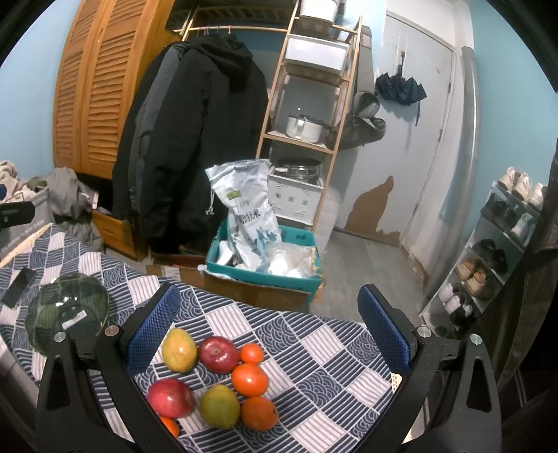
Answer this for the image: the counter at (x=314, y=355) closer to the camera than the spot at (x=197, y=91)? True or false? True.
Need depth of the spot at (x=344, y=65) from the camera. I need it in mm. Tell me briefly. Roughly 580 mm from the viewpoint.
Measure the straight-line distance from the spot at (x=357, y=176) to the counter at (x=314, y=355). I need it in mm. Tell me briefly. That's roughly 1430 mm.
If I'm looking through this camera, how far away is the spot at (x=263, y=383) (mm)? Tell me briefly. It's roughly 281 mm from the lens.
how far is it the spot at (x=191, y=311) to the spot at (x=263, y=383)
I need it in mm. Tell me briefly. It comes to 219 mm.
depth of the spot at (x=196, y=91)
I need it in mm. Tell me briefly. Its depth is about 556 mm.
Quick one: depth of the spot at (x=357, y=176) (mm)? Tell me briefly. Close to 1521 mm.
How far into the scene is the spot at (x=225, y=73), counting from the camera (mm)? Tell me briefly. That's 616 mm.
